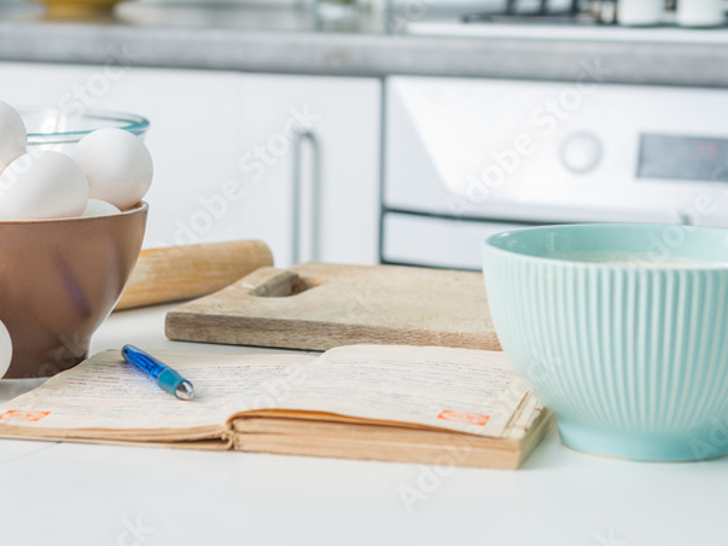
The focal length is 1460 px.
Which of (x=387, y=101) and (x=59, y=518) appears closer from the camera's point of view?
(x=59, y=518)

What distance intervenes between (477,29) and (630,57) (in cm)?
22

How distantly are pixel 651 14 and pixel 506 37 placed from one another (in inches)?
7.9

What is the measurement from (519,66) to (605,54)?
111mm

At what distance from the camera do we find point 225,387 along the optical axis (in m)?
0.81

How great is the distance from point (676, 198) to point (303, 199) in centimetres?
50

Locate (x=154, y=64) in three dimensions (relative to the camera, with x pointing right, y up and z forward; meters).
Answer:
(-0.29, 0.29, 2.02)

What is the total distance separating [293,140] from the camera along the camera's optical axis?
76.8 inches

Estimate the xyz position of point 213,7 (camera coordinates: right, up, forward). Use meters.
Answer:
(-0.28, 0.49, 2.68)

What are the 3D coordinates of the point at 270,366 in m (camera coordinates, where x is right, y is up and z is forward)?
(-0.05, -0.05, 0.86)

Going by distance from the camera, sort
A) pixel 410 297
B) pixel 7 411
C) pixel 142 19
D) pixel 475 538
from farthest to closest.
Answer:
pixel 142 19
pixel 410 297
pixel 7 411
pixel 475 538

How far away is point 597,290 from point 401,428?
125mm

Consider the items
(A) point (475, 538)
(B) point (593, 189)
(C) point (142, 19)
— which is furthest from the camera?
(C) point (142, 19)

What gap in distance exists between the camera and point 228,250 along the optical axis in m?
1.13

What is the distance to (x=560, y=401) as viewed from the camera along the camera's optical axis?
72 centimetres

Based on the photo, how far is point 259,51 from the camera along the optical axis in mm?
1960

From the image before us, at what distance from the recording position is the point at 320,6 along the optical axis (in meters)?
2.35

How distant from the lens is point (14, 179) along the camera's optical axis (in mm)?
806

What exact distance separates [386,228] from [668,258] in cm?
117

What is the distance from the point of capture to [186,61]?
78.7 inches

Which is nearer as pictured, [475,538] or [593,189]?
[475,538]

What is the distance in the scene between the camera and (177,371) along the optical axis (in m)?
0.83

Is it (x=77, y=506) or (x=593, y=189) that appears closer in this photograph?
(x=77, y=506)
